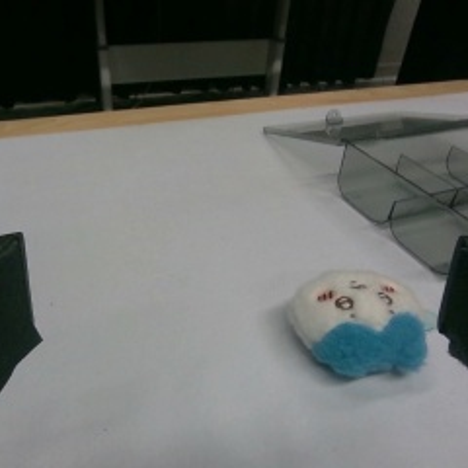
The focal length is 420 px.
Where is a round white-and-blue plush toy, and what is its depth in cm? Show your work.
Position in the image: (359, 318)
Edge pixels: (360, 272), (360, 375)
Apparent span = 375 - 272 = 103 px
Actual span: about 5.3 cm
Distance from the camera = focal length * actual span / apparent span = 420 * 5.3 / 103 = 21.6 cm
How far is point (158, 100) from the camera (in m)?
2.120
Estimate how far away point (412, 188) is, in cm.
27.6
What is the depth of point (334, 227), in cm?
31.0
